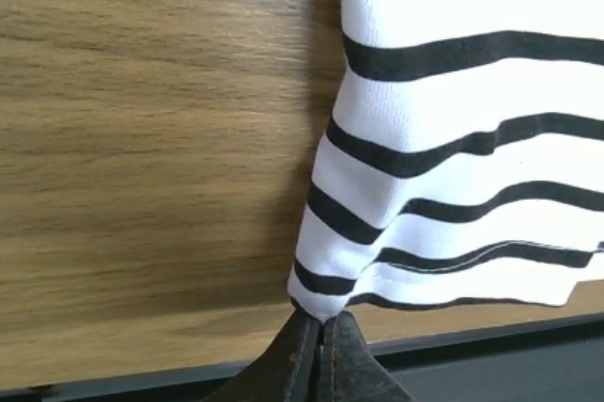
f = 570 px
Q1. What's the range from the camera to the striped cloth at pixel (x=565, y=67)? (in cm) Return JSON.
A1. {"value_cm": 11.5}

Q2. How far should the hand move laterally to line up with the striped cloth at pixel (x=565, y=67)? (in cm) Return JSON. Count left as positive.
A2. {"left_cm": -5.0}

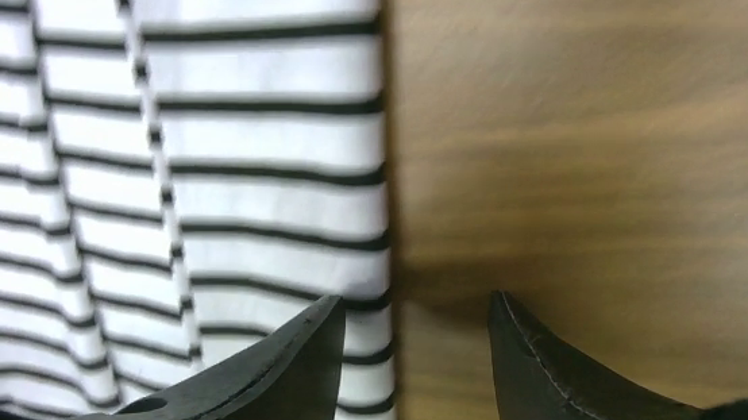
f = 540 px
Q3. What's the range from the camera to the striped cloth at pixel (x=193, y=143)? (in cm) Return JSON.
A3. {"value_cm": 15.8}

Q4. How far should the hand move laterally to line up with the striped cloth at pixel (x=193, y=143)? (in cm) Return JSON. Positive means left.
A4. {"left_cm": 6.6}

